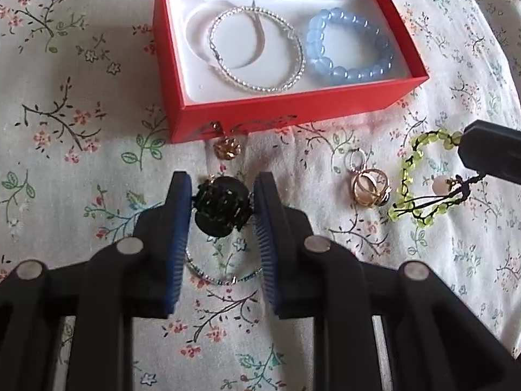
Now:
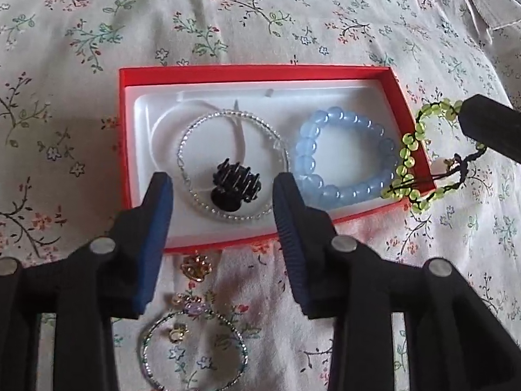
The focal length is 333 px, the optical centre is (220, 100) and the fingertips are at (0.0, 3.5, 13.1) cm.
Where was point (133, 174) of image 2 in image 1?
[173, 58]
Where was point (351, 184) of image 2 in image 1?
[356, 67]
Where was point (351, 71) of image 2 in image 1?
out of view
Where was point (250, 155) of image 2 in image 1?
[269, 42]
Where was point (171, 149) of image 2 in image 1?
[203, 36]
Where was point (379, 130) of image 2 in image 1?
[375, 29]
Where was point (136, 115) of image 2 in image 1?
[172, 10]
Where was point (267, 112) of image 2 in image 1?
[280, 10]
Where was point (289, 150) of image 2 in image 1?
[301, 39]
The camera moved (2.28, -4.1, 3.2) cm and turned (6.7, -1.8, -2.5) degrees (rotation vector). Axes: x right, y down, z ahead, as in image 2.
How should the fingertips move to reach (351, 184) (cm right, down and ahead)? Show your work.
In image 1: (356, 67)
Lens distortion: too large to triangulate
Estimated depth: about 18.0 cm
Right of the camera: about 7.7 cm
Down from the camera: about 4.9 cm
Offset = (right, down, depth) - fingertips = (7.7, 4.9, 18.0) - (0.0, 3.5, 13.1) = (7.7, 1.4, 4.9) cm
Would closing now pinch that exact spot? no
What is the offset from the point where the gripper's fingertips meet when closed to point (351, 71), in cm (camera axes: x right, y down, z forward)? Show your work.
In image 1: out of view, so can't triangulate
Estimated depth: about 20.4 cm
Right of the camera: about 8.5 cm
Down from the camera: about -1.9 cm
Offset = (right, down, depth) - fingertips = (8.5, -1.9, 20.4) - (0.0, 3.5, 13.1) = (8.5, -5.4, 7.3) cm
Would closing now pinch that exact spot? no
